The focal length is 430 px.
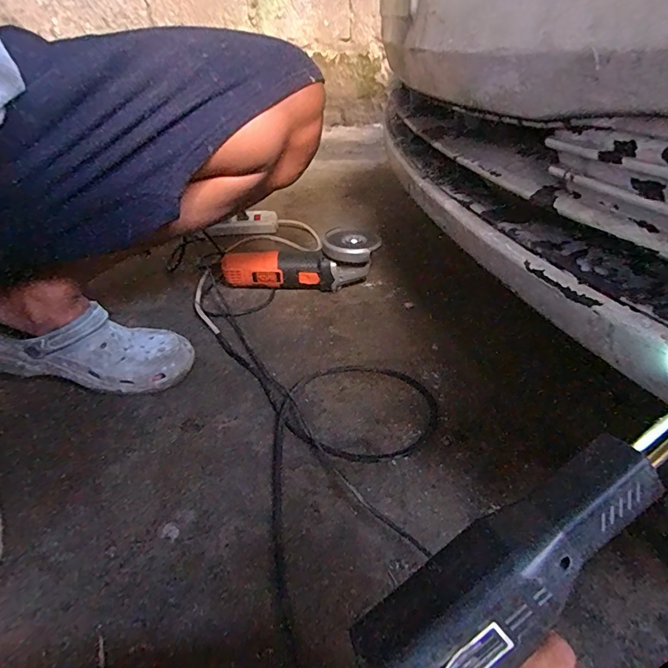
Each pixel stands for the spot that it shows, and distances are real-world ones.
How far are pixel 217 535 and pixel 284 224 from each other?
77.4 cm

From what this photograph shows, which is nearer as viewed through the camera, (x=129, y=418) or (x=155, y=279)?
(x=129, y=418)

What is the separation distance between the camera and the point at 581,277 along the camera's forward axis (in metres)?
0.291

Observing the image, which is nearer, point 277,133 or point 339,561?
point 339,561

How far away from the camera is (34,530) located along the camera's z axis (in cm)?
45.5

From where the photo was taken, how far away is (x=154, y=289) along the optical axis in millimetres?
803

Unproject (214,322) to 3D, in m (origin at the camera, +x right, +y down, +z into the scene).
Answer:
(-0.194, -0.019, 0.733)

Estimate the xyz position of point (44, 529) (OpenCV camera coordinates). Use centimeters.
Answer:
(-29.1, 19.9, 45.8)

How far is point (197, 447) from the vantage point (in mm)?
533

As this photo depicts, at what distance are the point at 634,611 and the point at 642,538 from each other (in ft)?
0.262

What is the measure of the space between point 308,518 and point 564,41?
0.442 metres

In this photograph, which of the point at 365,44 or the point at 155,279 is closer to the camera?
the point at 155,279

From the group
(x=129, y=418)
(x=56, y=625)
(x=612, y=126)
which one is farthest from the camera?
(x=129, y=418)

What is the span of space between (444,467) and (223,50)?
486 mm

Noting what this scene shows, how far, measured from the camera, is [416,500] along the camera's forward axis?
456mm

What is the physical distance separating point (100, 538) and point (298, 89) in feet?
1.621

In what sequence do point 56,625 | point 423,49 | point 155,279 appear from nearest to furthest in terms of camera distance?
point 56,625 < point 423,49 < point 155,279

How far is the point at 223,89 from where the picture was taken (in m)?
0.432

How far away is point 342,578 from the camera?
398 millimetres

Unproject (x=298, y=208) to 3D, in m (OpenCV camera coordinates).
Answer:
(-0.093, -0.341, 1.210)

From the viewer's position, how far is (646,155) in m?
0.235

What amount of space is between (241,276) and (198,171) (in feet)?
1.158

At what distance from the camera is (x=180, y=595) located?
395mm
